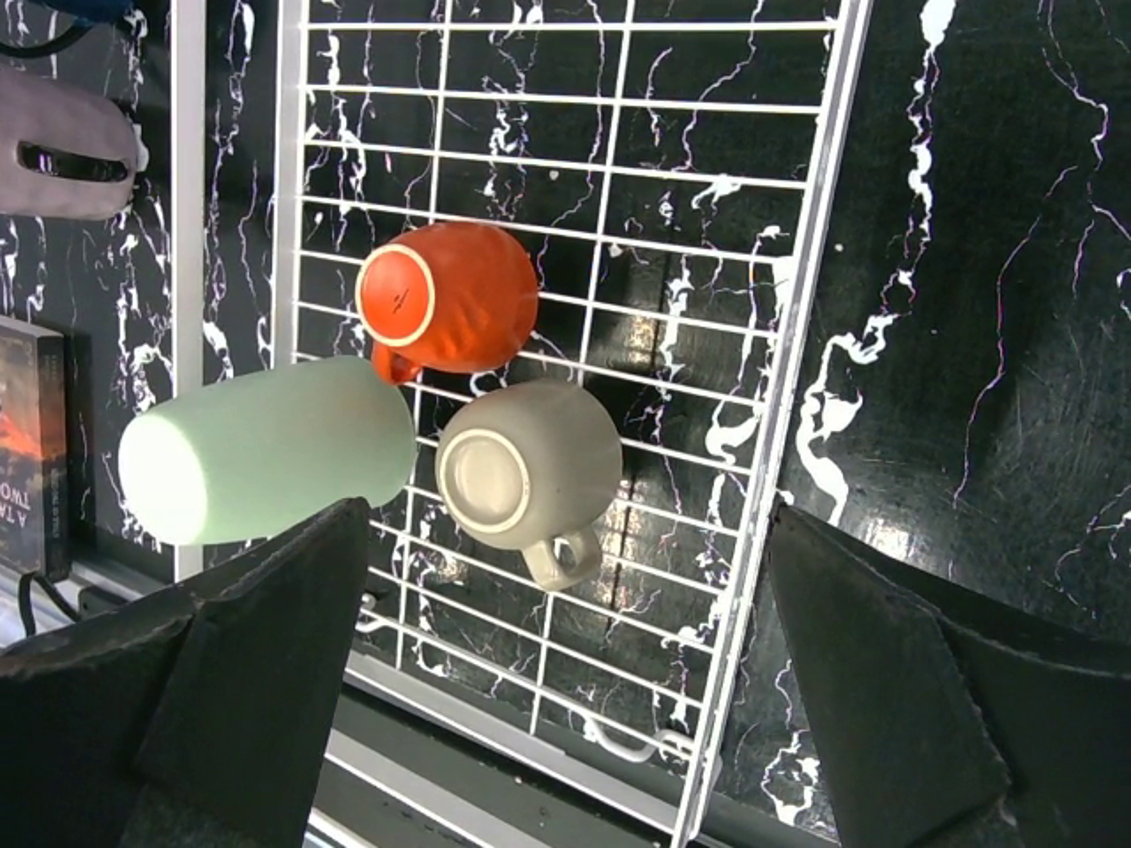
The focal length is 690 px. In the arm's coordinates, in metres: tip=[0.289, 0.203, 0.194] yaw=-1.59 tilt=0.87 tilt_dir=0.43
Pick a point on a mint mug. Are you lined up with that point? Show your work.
Mint mug: at (265, 451)
Going straight down, the gripper lands at: (754, 432)
Offset right in the picture ~ -0.160 m
Offset up in the picture ~ -0.001 m
Picture right, in the arm's axes = (cos(yaw), sin(yaw)) = (cos(-1.59), sin(-1.59)) = (-0.019, -1.000)
Picture up, in the arm's axes = (-sin(yaw), cos(yaw)) = (1.000, -0.019)
Move = offset right * picture right + offset up * picture up = -0.160 * (-0.019, -1.000) + (-0.001) * (1.000, -0.019) = (0.002, 0.160) m
Goal = tip + move = (0.289, 0.203) + (0.002, 0.160) = (0.291, 0.363) m
Distance to move = sqrt(0.002**2 + 0.160**2) = 0.160 m
Lined up (within 0.02 m)? 0.160 >= 0.02, so no
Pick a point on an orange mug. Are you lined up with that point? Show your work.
Orange mug: at (451, 295)
Going straight down, the gripper lands at: (754, 432)
Offset right in the picture ~ -0.090 m
Offset up in the picture ~ 0.057 m
Picture right, in the arm's axes = (cos(yaw), sin(yaw)) = (cos(-1.59), sin(-1.59)) = (-0.019, -1.000)
Picture up, in the arm's axes = (-sin(yaw), cos(yaw)) = (1.000, -0.019)
Move = offset right * picture right + offset up * picture up = -0.090 * (-0.019, -1.000) + 0.057 * (1.000, -0.019) = (0.059, 0.089) m
Goal = tip + move = (0.289, 0.203) + (0.059, 0.089) = (0.348, 0.292) m
Distance to move = sqrt(0.059**2 + 0.089**2) = 0.107 m
Lined up (within 0.02 m)? 0.107 >= 0.02, so no
